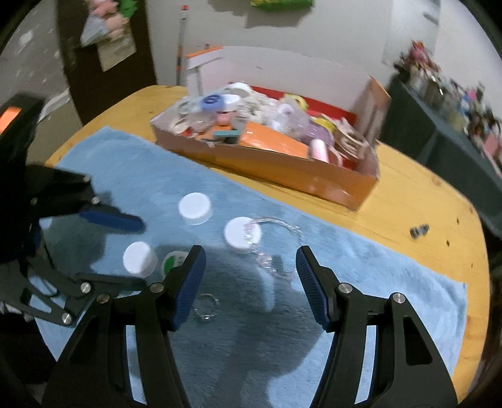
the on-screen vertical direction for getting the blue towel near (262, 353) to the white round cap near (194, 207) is up
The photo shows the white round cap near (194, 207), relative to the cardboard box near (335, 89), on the left.
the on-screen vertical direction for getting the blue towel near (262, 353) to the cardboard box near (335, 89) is up
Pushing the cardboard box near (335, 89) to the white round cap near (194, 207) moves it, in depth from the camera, closer
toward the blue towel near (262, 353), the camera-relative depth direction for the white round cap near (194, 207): closer
